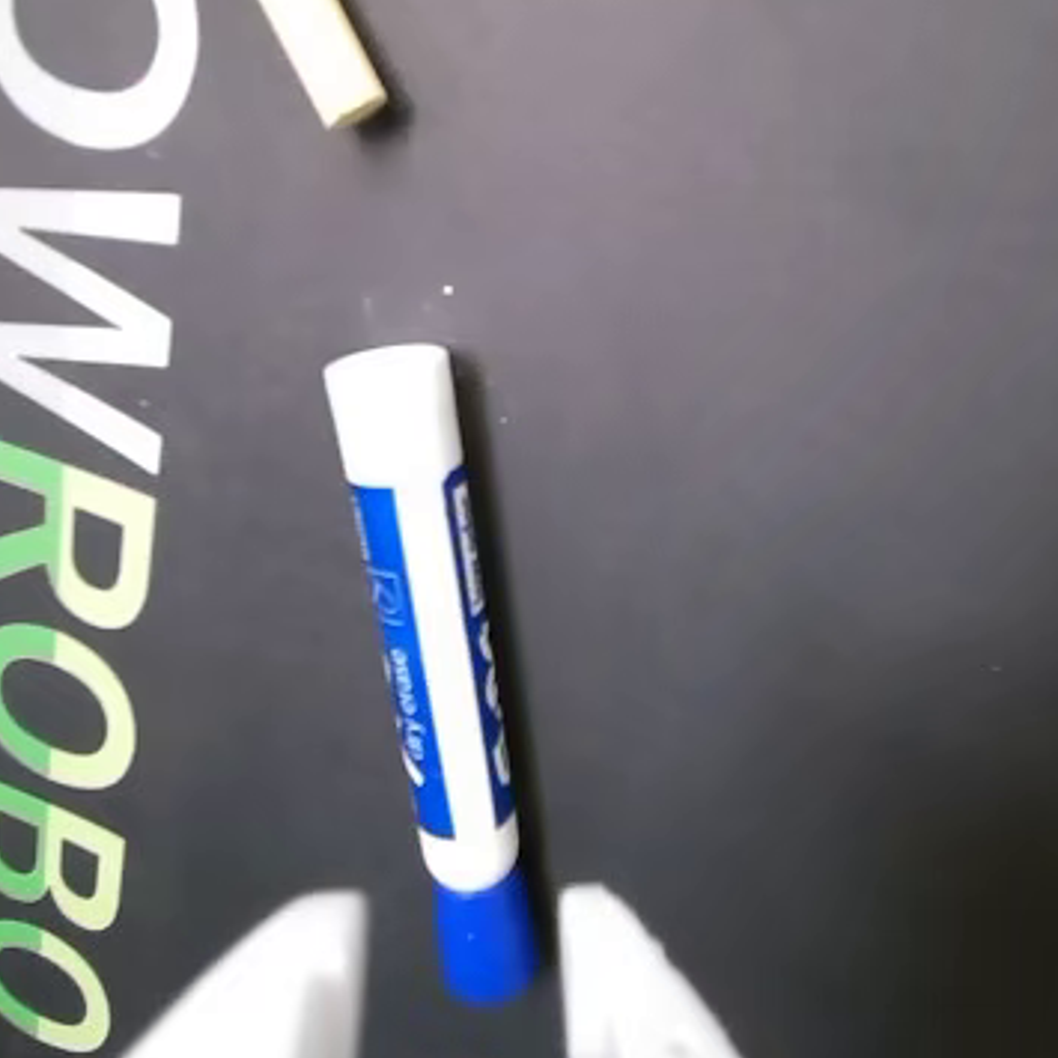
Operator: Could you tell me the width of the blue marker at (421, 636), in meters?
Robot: I'd estimate 0.016 m.
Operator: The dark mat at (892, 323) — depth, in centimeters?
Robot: Its depth is about 13.9 cm.
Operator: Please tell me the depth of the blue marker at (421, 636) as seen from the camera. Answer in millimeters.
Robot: About 157 mm from the camera.
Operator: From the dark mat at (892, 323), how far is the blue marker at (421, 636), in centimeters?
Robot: Around 8.1 cm.
